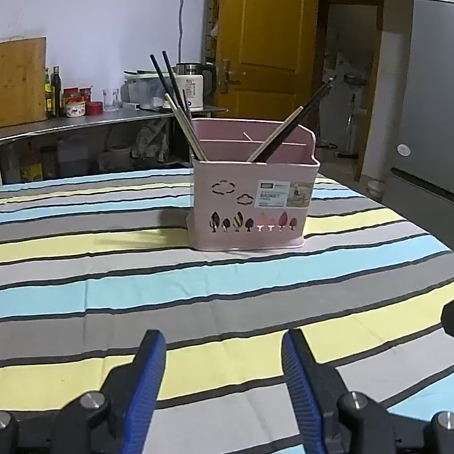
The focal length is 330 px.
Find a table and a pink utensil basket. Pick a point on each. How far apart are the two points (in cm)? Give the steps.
Table: at (68, 272), depth ≈ 32.3 cm
Pink utensil basket: at (253, 197), depth ≈ 36.6 cm
Difference across the image ≈ 21.7 cm
Depth difference = 36.6 - 32.3 = 4.3 cm
Total distance = √(difference across the image² + depth difference²) = √(21.7² + 4.3²) = 22.1 cm
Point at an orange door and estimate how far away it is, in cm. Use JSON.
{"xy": [264, 12], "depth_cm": 149.3}
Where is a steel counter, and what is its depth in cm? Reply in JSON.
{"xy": [67, 123], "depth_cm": 117.1}
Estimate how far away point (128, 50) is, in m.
1.485
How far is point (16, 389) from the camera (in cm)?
19.5
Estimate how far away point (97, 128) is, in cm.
154.6
